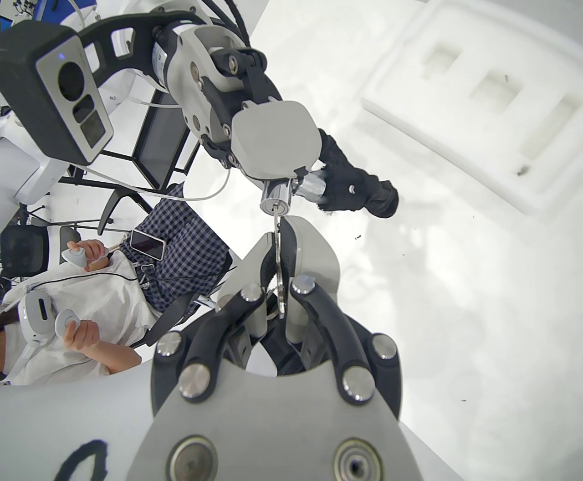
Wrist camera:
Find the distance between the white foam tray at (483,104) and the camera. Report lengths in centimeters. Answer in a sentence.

In camera coordinates, the white foam tray at (483,104) has a depth of 27.3 cm.

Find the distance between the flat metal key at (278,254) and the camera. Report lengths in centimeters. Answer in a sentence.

In camera coordinates, the flat metal key at (278,254) has a depth of 11.3 cm.

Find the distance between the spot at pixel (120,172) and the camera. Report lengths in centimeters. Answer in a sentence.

In camera coordinates, the spot at pixel (120,172) has a depth of 210.8 cm.

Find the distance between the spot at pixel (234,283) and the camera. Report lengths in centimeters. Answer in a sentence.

In camera coordinates, the spot at pixel (234,283) has a depth of 9.3 cm.

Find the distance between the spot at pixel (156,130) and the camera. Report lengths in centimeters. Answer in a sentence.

In camera coordinates, the spot at pixel (156,130) has a depth of 108.4 cm.

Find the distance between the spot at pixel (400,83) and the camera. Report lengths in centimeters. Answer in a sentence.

In camera coordinates, the spot at pixel (400,83) has a depth of 32.0 cm.

